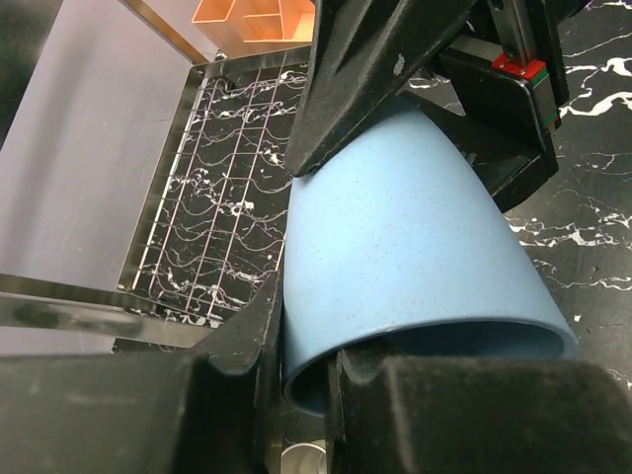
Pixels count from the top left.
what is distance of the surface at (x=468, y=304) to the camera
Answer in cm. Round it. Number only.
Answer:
8
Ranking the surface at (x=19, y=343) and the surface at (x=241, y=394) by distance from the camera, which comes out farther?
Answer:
surface at (x=19, y=343)
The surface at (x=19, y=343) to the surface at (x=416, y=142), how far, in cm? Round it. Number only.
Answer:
63
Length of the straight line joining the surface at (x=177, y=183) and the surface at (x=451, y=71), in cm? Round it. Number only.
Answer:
57
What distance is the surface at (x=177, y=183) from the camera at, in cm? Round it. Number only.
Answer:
66
